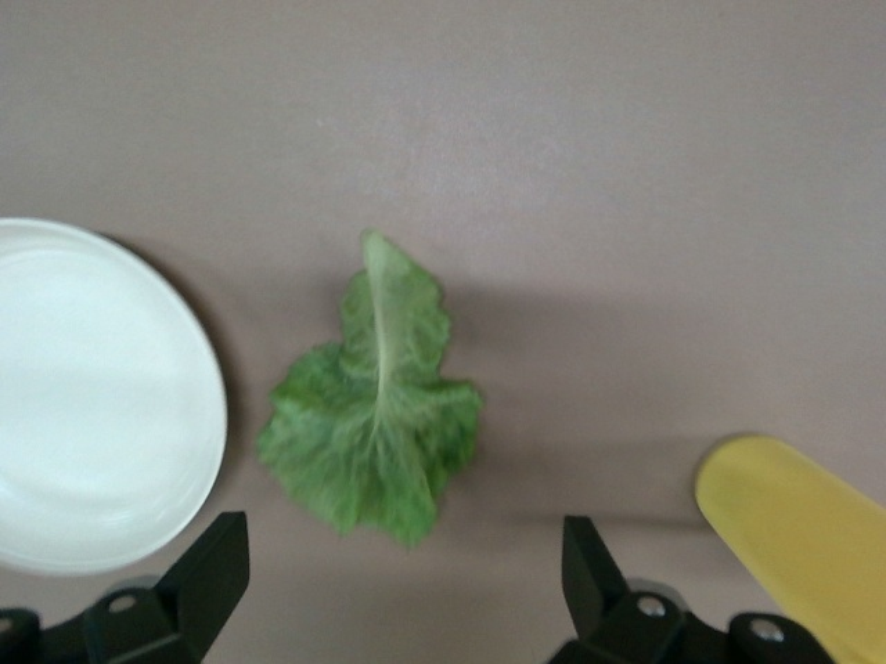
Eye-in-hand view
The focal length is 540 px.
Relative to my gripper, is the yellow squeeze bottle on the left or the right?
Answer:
Right.
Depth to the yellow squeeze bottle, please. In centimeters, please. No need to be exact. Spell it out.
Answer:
Twenty-three centimetres.
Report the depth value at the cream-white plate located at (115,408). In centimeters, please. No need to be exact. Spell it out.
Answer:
Thirty-one centimetres.
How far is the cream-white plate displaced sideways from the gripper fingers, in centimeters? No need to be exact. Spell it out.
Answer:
Eighteen centimetres left.
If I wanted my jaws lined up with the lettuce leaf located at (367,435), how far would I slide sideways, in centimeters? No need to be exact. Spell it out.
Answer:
Three centimetres left.
